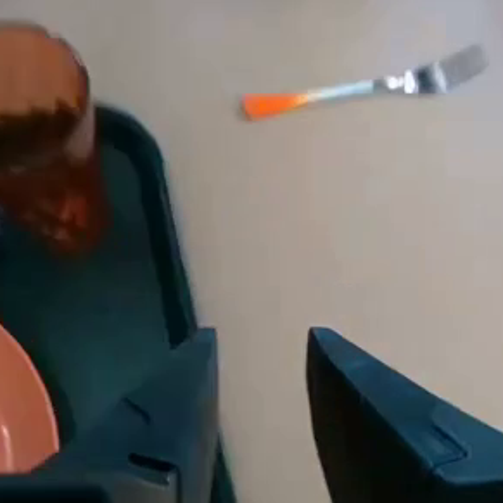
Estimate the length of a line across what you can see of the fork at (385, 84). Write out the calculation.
True size ≈ 22.3 cm
Edges: (243, 115), (485, 63)
Size in pixels = √((485 − 243)² + (115 − 63)²) = 248 px
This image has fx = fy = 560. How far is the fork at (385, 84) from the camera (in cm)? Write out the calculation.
Depth = focal length × true size / size in pixels = 560 × 22.3 / 248 = 50.4 cm
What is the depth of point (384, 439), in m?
0.067
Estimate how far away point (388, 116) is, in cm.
47.3
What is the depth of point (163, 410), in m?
0.072
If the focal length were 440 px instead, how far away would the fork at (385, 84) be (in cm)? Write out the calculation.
Depth = focal length × true size / size in pixels = 440 × 22.3 / 248 = 39.6 cm
